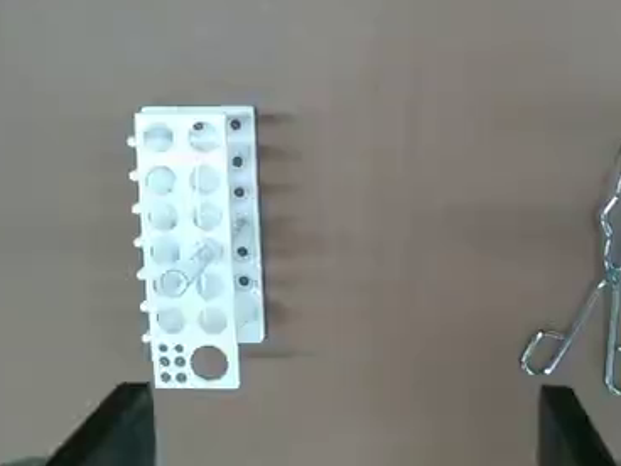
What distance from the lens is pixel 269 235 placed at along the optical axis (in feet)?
2.002

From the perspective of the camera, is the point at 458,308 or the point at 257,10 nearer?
the point at 257,10

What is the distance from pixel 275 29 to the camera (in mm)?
562

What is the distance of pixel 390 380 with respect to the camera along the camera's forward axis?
62.9cm

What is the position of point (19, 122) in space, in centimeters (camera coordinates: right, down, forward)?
(-26.3, -10.1, 61.9)

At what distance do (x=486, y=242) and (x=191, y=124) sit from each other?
27.6cm

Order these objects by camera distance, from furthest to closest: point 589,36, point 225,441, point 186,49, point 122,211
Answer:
1. point 225,441
2. point 122,211
3. point 186,49
4. point 589,36

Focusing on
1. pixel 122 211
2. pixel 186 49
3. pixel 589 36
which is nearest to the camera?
pixel 589 36

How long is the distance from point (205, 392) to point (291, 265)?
156mm

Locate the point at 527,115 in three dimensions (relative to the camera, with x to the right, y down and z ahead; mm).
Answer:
(188, -102, 547)

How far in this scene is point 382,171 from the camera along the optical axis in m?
0.579

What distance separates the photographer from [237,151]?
584mm

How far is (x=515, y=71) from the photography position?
0.540m

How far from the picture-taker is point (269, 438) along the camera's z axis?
66.3 cm

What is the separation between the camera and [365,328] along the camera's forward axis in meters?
0.619

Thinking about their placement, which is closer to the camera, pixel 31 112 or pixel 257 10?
pixel 257 10

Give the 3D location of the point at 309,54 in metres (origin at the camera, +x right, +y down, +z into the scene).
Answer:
(-0.001, -0.155, 0.563)

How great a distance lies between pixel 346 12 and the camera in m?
0.549

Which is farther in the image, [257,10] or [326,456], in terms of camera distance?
[326,456]

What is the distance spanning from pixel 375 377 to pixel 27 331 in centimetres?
33.8

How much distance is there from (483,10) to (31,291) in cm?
49.3

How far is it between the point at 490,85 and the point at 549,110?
2.21 inches

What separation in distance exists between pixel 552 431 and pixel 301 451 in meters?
0.566
